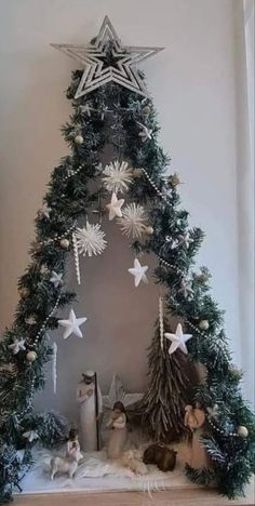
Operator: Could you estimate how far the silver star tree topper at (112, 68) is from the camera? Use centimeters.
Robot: 211.6 centimeters
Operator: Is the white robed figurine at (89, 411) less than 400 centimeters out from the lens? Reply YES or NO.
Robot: YES
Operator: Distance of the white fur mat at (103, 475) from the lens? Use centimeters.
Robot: 208.2 centimeters
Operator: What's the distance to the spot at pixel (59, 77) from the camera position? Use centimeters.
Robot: 226.2 centimeters
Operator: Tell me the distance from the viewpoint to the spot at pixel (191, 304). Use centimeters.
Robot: 208.0 centimeters
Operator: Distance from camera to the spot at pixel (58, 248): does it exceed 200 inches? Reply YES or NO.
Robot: NO
